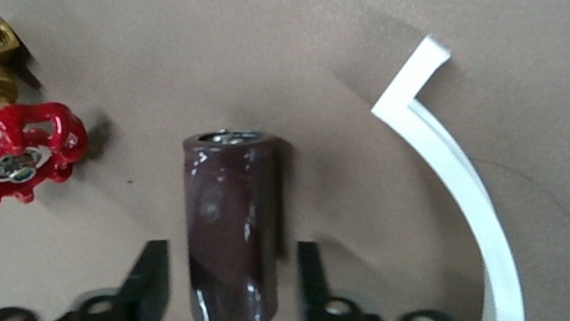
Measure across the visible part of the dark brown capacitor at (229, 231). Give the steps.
True size ~ 2.8 cm
Endpoints: (188, 233), (275, 230)
Size in pixels = sqrt((275 - 188)**2 + (233 - 230)**2) = 87 px
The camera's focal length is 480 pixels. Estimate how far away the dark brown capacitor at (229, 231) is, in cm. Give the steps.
Depth = focal length * true size / size in pixels = 480 * 2.8 / 87 = 15.4 cm
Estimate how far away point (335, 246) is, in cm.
16.8
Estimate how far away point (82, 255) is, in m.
0.20
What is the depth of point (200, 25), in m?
0.17
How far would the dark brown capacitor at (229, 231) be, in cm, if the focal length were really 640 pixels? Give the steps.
Depth = focal length * true size / size in pixels = 640 * 2.8 / 87 = 20.6 cm
